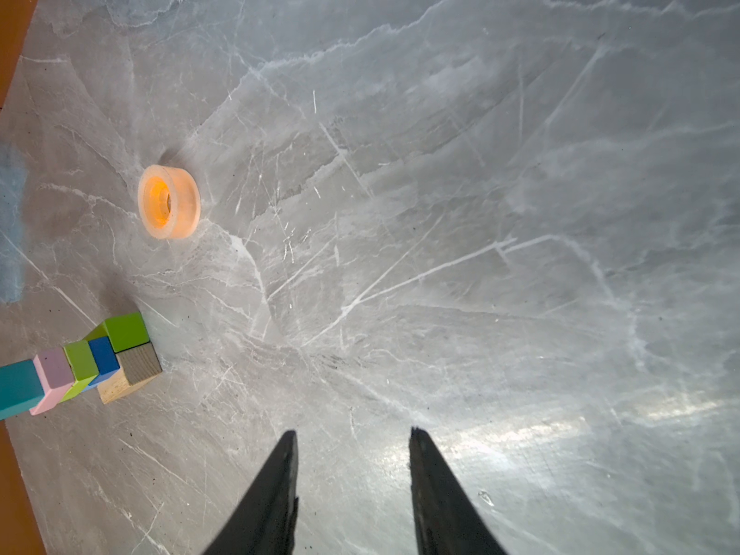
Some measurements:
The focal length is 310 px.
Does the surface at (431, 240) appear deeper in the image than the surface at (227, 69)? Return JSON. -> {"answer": false}
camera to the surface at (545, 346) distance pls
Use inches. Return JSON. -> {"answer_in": 5.6}
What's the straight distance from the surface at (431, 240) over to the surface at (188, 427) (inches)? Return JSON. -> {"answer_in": 10.7}
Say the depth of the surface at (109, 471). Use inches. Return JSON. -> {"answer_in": 14.6}
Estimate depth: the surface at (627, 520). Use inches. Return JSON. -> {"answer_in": 5.5}
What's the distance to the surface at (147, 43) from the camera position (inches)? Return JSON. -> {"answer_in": 9.1}
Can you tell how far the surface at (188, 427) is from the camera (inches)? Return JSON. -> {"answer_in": 11.0}
